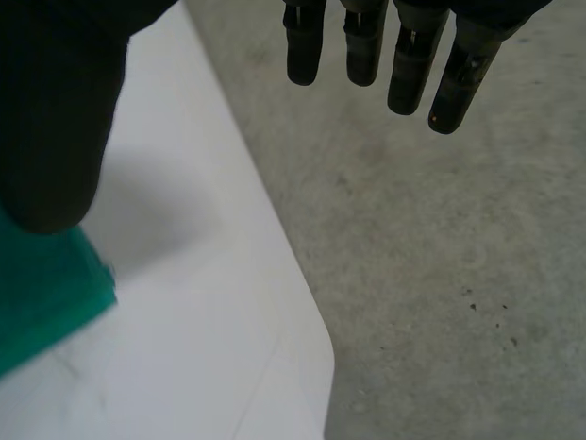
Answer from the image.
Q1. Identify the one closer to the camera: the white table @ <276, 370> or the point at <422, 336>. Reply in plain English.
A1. In the depth comparison of the white table @ <276, 370> and the point at <422, 336>, the closer one is the white table @ <276, 370>.

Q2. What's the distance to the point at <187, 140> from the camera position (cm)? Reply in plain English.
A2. The depth at the point at <187, 140> is 36.1 centimeters.

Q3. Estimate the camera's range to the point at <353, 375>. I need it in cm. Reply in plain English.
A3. The photo places the point at <353, 375> at a depth of 58.1 centimeters.

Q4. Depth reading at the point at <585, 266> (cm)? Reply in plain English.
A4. As far as I can tell, the point at <585, 266> is 47.5 centimeters from the camera.

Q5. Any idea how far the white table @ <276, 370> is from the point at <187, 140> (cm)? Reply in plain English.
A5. The Euclidean distance from the white table @ <276, 370> to the point at <187, 140> measures 23.8 centimeters.

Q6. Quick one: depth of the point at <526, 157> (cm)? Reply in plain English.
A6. The depth of the point at <526, 157> is 46.1 centimeters.

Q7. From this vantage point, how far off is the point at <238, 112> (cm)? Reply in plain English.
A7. In camera coordinates, the point at <238, 112> has a depth of 52.4 centimeters.

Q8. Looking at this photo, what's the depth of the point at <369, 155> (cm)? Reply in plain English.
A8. As far as I can tell, the point at <369, 155> is 50.0 centimeters from the camera.

